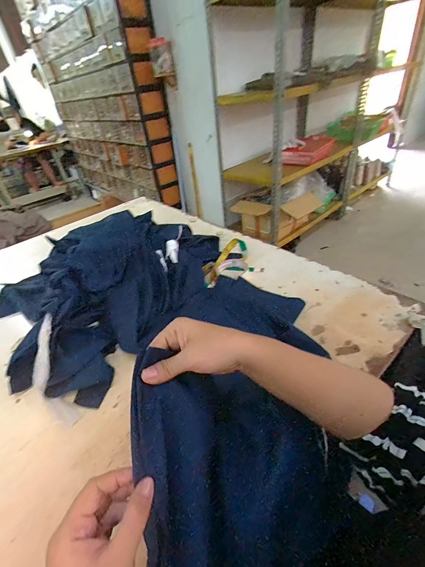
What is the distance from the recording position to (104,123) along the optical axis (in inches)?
95.71

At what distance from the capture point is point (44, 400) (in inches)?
18.95

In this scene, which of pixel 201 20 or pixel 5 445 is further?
pixel 201 20

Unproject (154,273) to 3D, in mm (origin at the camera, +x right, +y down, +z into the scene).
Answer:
(-142, -26, 667)

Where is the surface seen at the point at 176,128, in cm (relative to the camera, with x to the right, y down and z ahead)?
(-26.8, -115.4, 203.9)

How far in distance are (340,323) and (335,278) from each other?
0.474 feet

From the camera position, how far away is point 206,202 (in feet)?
7.333

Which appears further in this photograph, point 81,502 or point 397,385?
point 397,385

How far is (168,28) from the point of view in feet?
5.428

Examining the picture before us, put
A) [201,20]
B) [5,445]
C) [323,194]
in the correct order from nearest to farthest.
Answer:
[5,445] → [201,20] → [323,194]

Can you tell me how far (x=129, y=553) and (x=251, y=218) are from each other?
6.278ft

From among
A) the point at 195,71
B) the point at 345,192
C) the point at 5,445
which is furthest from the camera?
the point at 345,192

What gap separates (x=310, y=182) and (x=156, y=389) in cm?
201.8

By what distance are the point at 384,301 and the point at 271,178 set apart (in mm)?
1233

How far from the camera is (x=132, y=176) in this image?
8.347ft

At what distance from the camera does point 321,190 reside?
1961 mm

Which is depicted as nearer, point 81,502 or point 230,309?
point 81,502

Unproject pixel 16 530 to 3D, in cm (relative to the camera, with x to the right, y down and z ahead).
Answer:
(-25.0, 31.4, 34.9)

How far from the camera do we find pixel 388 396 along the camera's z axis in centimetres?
31.0

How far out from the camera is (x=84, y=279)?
63.7cm

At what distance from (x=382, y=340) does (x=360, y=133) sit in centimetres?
214.4

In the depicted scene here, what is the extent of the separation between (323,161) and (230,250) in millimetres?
1383

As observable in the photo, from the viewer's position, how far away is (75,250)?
67.7 centimetres
